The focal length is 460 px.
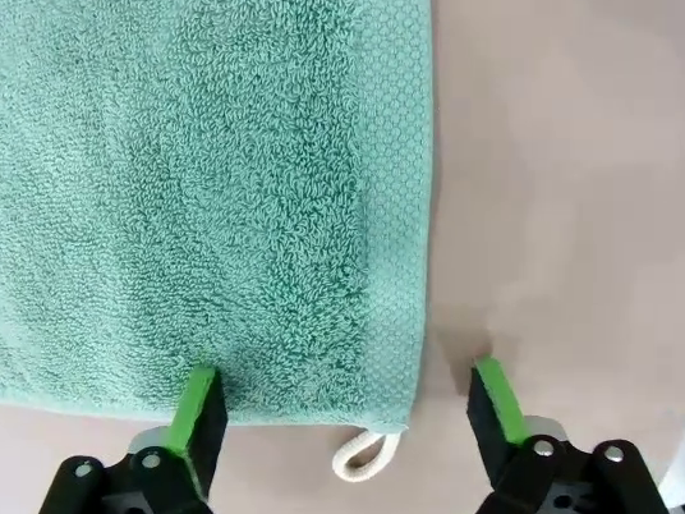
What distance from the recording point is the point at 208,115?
11.5 cm

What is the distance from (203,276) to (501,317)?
9.1cm

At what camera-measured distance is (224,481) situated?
0.173 metres

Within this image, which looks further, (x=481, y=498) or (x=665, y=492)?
(x=665, y=492)

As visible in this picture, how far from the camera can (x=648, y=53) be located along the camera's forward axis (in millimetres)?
102

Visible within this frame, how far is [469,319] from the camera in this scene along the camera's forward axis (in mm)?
138

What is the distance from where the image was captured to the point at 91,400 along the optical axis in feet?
0.519

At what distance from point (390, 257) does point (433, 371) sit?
0.144 feet

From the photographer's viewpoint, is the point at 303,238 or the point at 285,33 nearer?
the point at 285,33

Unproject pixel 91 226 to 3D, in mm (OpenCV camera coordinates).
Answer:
(-77, -9, 128)

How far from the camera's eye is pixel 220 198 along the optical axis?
124 millimetres

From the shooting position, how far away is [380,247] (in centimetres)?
12.8

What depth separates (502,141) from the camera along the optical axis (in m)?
0.116

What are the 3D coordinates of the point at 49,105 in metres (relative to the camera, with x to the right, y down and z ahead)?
(-0.087, -0.044, 0.113)

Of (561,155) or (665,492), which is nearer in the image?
(561,155)

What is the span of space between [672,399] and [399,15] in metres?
0.178

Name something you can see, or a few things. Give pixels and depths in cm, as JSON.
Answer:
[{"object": "table", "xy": [578, 128], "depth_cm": 11.3}]

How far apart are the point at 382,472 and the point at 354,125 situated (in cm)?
12.9
